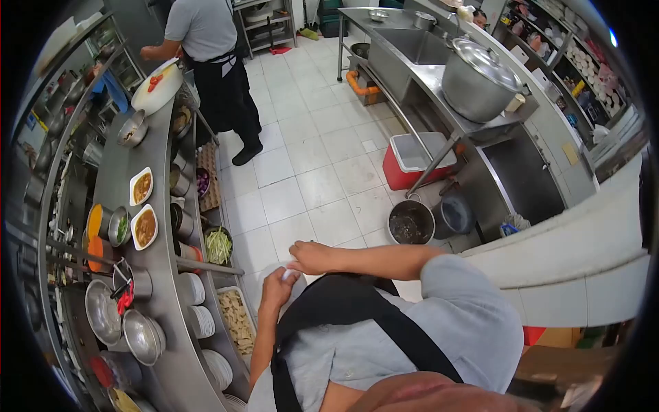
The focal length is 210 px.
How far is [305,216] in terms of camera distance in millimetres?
1480

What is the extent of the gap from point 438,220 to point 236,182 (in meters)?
1.521

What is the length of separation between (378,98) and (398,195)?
0.947m

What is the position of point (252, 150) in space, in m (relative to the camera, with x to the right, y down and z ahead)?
(-0.627, -0.401, 1.584)

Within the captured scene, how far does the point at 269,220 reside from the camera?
147.3cm

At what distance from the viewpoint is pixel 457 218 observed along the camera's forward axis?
1338 millimetres

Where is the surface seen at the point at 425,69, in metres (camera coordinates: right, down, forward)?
(0.510, -0.708, 0.905)

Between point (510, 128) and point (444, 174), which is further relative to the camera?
point (444, 174)

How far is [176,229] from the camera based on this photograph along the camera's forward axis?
79.4cm

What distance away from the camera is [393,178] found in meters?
1.384

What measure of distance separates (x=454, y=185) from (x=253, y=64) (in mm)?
2517

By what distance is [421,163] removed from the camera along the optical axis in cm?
153.6

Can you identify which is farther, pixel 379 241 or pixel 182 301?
pixel 379 241

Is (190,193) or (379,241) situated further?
(379,241)

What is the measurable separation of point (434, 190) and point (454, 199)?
0.226 m

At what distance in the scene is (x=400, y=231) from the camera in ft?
4.703

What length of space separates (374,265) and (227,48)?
1140mm

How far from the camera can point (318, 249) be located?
47.3 centimetres

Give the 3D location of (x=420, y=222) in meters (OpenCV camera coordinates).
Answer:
(0.634, 0.157, 1.413)

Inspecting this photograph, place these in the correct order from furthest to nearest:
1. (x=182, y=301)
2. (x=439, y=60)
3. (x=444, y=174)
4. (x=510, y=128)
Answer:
(x=444, y=174)
(x=439, y=60)
(x=510, y=128)
(x=182, y=301)

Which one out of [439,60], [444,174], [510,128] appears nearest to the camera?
[510,128]

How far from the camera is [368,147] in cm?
164.2

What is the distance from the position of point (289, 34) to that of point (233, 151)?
1738mm
